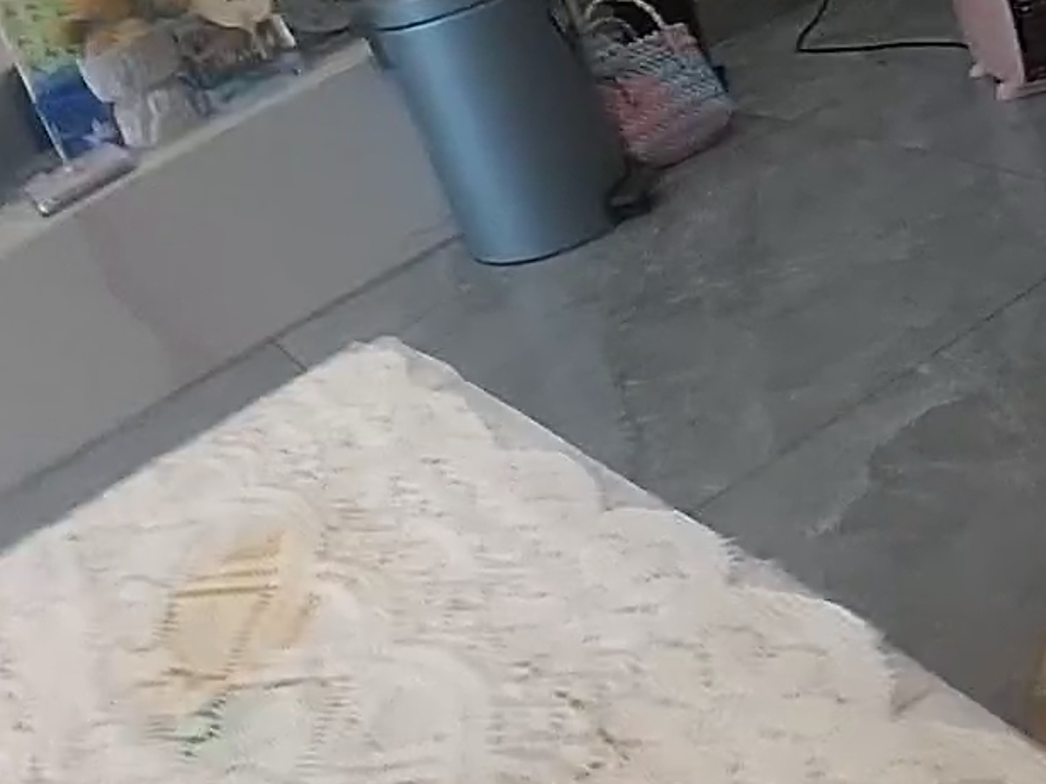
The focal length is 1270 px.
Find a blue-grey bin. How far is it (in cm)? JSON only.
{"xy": [479, 39], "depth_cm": 145.6}
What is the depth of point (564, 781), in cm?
31.9
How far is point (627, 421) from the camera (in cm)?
121.9
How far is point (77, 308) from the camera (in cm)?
157.3
